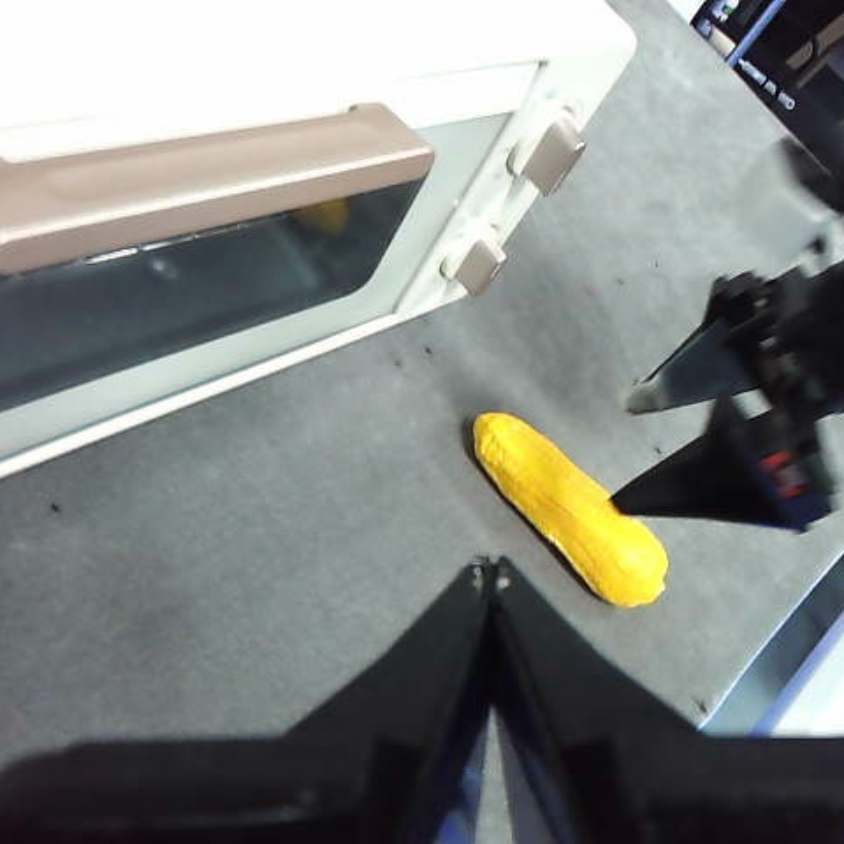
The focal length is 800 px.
Question: When a scanner sweeps this picture from top to bottom, does it reach the corn at (611, 549) later than the handle at (29, 215)?
Answer: yes

Question: Answer true or false: in the wrist camera view, the gripper is to the left of the handle at (29, 215).
Answer: false

Question: Using the usual image convention with the origin at the top-left corner, which has a greater row index: the handle at (29, 215) or the corn at (611, 549)?
Answer: the corn

Question: Suppose wrapping paper unrolled sideways across the frame reached the corn at (611, 549) first and the handle at (29, 215) second. Which edge, left or right, did it start at?
Answer: right

Question: By the rule that equal-sized things look smaller with distance, which of two equal-sized objects at these positions would seem largest, the handle at (29, 215) or the corn at (611, 549)?
Answer: the handle

Question: Does dragging the corn at (611, 549) leftward take it away from the middle of the image?
Answer: no

